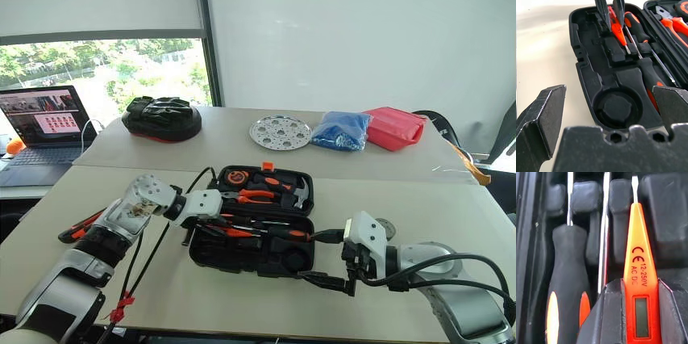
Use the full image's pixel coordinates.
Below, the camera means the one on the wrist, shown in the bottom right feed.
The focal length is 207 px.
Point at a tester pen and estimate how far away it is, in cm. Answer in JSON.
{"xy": [638, 300], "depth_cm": 9.1}
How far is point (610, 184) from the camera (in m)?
0.121
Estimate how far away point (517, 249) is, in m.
0.114
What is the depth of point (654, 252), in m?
0.111
